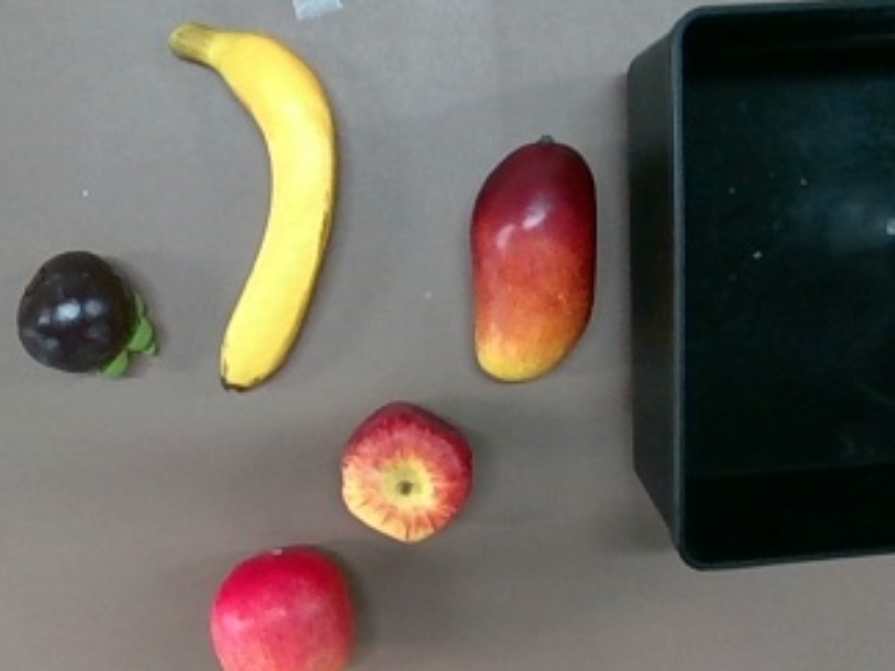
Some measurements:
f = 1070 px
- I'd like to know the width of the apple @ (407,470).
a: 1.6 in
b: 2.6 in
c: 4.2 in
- b
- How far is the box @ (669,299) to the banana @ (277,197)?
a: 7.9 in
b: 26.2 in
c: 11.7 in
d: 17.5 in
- a
